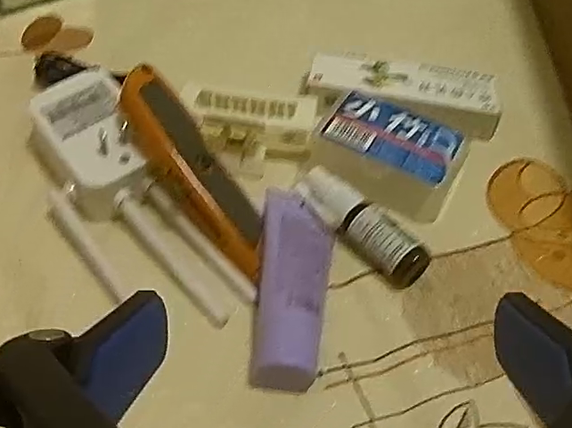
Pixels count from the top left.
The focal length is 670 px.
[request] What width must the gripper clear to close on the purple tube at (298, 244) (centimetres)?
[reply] Approx. 3.3 centimetres
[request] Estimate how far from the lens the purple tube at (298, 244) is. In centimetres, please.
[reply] Approx. 33.9 centimetres
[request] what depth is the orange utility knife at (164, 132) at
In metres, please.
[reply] Approx. 0.346 metres
